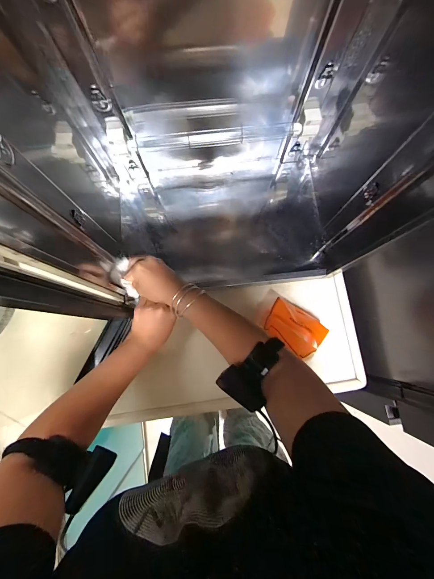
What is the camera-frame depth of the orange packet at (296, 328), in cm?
49.5
